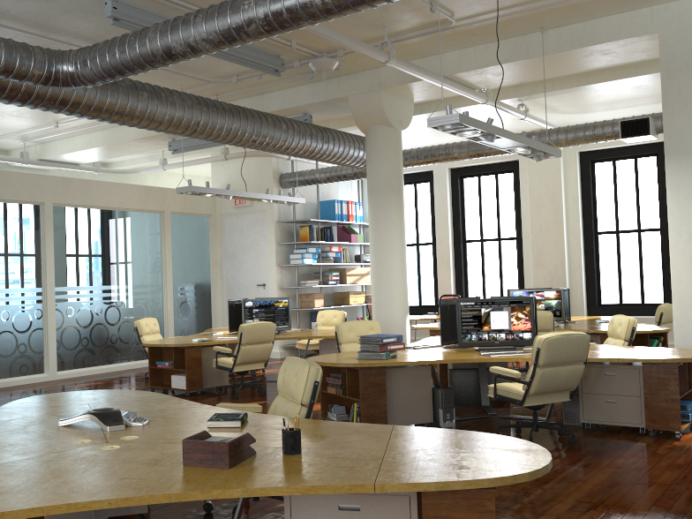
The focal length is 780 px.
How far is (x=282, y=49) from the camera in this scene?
32.1 feet

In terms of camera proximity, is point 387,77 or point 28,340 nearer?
point 387,77

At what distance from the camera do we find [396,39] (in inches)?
376

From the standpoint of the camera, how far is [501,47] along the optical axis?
1009 centimetres

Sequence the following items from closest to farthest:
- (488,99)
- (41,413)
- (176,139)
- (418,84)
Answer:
1. (41,413)
2. (418,84)
3. (488,99)
4. (176,139)

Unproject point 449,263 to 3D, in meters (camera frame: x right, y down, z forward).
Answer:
(2.24, 0.09, 17.91)

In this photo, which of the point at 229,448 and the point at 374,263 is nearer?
the point at 229,448

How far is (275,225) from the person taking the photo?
52.0 feet

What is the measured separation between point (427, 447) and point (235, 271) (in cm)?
1291

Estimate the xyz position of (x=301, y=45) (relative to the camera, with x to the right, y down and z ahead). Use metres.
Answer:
(-0.56, -2.63, 9.66)

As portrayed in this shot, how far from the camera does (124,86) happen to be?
8052 millimetres

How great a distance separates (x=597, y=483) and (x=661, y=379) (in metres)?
1.96

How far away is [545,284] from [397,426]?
12.9 metres

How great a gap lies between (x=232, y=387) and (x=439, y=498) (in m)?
7.61

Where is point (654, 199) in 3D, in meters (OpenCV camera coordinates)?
(8.31, -1.66, 22.99)

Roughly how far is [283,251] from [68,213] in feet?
15.1

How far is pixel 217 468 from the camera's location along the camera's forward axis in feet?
11.0

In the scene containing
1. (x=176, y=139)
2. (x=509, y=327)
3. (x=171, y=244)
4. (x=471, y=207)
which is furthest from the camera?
(x=471, y=207)

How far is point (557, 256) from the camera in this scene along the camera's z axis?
650 inches

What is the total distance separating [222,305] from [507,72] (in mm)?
8307

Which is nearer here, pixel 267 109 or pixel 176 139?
pixel 267 109

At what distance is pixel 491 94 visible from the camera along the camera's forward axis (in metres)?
11.7

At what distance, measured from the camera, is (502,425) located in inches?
298
